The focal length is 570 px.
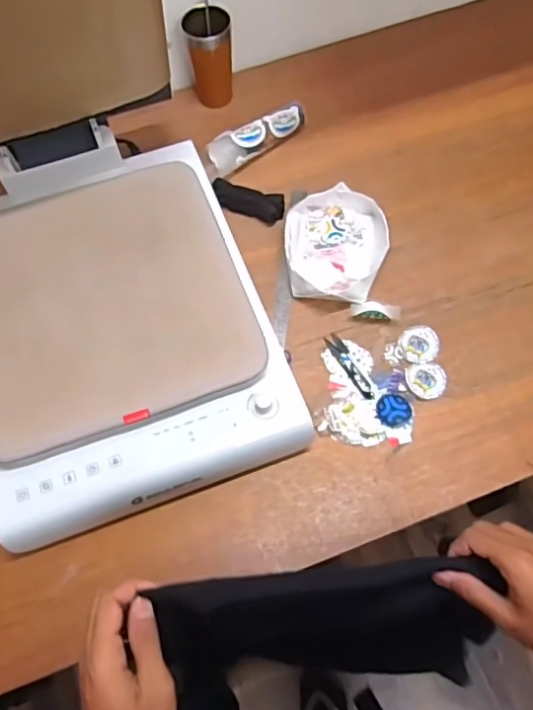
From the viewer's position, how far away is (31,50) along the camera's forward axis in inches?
29.88

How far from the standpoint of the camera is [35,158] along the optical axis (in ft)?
3.054

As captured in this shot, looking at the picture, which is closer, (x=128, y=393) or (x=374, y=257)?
(x=128, y=393)

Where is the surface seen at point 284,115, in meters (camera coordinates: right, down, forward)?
(0.032, -0.417, 1.018)

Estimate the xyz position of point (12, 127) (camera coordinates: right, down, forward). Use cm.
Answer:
(-38.2, -34.0, 87.5)

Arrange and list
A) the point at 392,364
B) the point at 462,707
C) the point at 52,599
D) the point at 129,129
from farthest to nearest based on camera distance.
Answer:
1. the point at 462,707
2. the point at 129,129
3. the point at 392,364
4. the point at 52,599

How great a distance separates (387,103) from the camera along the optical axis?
43.69 inches

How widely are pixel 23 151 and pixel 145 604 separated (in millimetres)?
770

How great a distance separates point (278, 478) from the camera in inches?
31.27

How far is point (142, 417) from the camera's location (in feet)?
2.402

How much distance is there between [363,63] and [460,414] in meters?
0.738

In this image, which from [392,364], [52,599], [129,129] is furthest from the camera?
[129,129]

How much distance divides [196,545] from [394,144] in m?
0.790

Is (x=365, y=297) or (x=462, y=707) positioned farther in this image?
(x=462, y=707)

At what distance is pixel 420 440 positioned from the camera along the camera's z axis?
2.670ft

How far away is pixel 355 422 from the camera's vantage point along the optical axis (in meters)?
0.819

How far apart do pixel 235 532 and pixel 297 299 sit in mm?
368

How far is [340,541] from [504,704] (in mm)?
948

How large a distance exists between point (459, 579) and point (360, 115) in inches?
35.94

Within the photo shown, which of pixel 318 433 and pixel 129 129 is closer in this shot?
pixel 318 433

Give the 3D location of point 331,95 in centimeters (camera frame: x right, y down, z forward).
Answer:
(12.6, -50.3, 113.6)

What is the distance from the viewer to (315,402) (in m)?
0.834

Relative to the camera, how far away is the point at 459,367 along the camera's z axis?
84.9 cm
